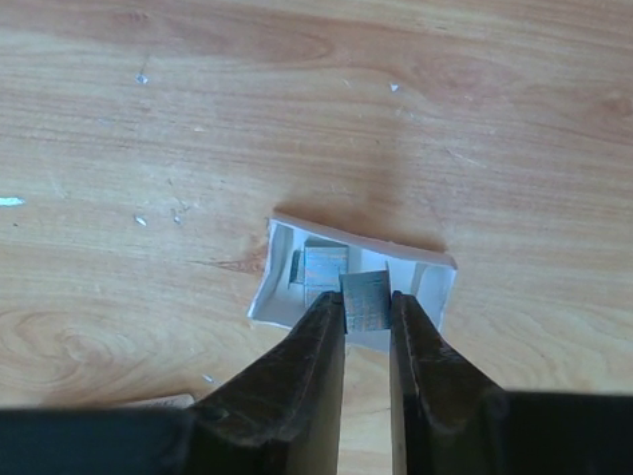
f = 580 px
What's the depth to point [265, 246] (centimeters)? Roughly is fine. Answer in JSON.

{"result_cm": 17}

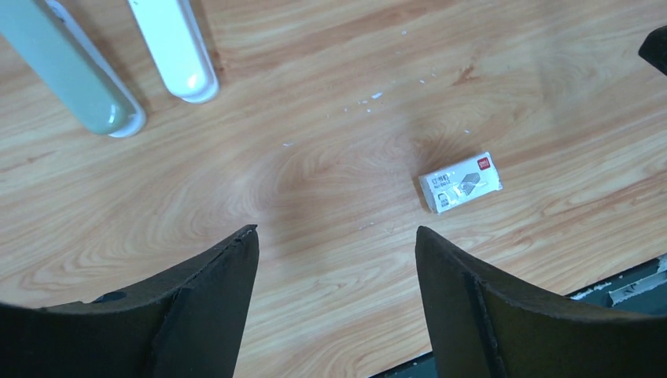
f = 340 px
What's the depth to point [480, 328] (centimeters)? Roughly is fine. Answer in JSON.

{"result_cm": 8}

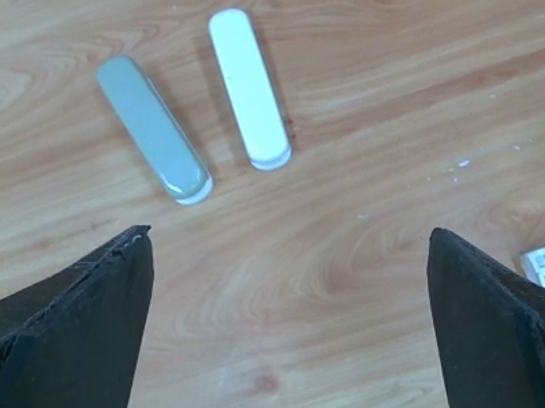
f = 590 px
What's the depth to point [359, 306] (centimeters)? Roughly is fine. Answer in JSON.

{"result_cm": 39}

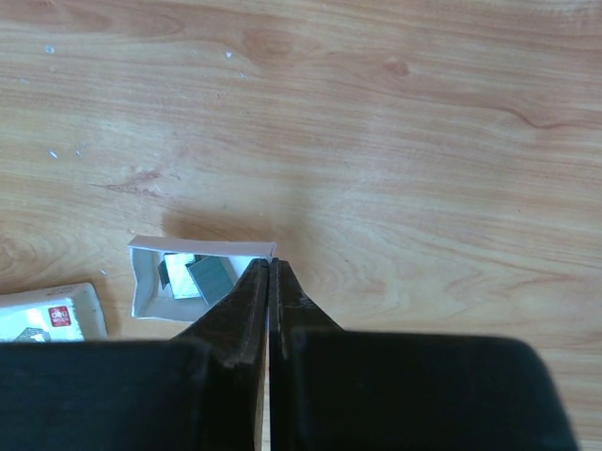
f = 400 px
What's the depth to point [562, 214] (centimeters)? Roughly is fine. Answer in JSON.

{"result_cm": 18}

